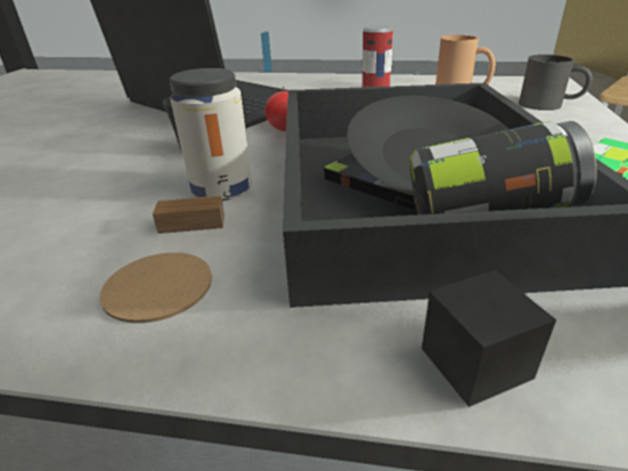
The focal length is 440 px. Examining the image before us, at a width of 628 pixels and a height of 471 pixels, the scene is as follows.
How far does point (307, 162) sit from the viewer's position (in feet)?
1.998

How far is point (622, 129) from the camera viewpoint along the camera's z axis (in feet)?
2.249

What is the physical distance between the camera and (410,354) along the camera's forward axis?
315mm

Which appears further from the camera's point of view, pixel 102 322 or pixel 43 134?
pixel 43 134

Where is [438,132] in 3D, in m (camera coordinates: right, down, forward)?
(0.159, -0.131, 0.556)

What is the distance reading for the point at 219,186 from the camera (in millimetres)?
511

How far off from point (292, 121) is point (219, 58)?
209 mm

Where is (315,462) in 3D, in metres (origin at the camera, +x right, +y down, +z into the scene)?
(0.003, 0.520, 0.991)

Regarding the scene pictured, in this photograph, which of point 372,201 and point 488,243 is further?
point 372,201

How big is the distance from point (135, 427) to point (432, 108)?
1.603 ft

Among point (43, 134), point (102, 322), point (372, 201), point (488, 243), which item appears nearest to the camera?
point (488, 243)

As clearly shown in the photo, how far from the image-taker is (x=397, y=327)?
1.108 ft

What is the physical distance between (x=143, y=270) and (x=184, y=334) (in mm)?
98

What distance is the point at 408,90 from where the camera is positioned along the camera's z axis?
653 mm

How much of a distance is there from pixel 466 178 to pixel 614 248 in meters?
0.131

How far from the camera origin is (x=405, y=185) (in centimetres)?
46.9

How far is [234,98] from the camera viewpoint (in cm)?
47.7
